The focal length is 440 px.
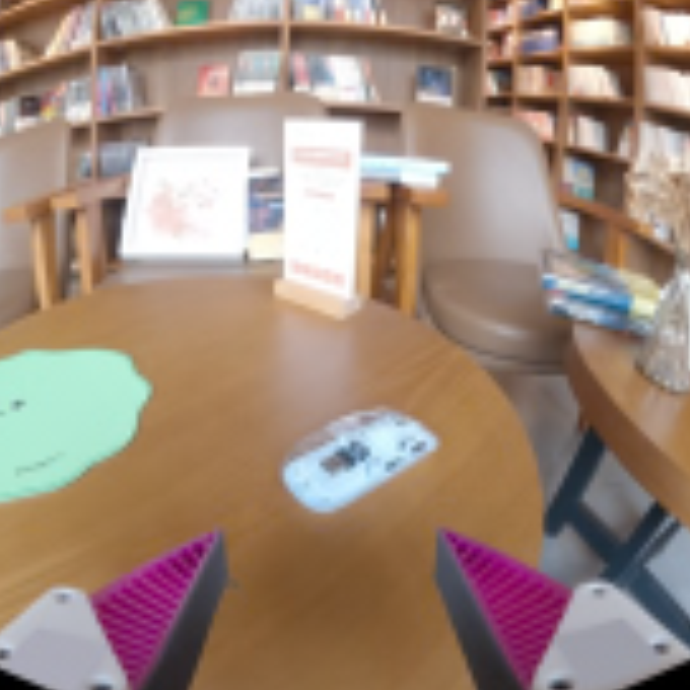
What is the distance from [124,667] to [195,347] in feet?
1.250

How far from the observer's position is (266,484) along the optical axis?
0.910ft

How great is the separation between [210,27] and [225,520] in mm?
2004

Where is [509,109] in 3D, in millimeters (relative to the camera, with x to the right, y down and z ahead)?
(1514, -2182, 3458)

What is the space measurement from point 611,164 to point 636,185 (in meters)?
2.679

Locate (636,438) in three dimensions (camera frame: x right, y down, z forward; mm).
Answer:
(282, 86, 354)

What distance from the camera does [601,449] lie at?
2.336 feet

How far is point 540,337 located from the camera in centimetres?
74.4

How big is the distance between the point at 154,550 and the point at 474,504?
20.3 cm

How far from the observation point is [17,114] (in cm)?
151.6

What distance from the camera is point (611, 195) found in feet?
7.956

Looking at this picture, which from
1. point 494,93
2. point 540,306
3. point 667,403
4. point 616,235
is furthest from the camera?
point 494,93

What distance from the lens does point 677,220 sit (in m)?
0.334

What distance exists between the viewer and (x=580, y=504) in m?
0.778

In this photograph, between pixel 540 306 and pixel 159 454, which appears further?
pixel 540 306

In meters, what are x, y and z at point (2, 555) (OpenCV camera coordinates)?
(-0.213, 0.128, 0.188)

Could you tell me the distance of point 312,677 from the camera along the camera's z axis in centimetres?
16.5

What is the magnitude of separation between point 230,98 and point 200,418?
3.320 ft

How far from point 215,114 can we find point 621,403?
1.103 meters

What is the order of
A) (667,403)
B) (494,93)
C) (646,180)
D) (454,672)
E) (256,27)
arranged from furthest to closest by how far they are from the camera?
1. (494,93)
2. (256,27)
3. (667,403)
4. (646,180)
5. (454,672)

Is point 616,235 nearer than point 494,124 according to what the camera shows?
Yes

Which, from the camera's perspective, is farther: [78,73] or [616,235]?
[78,73]

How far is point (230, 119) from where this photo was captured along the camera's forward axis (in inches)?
40.27
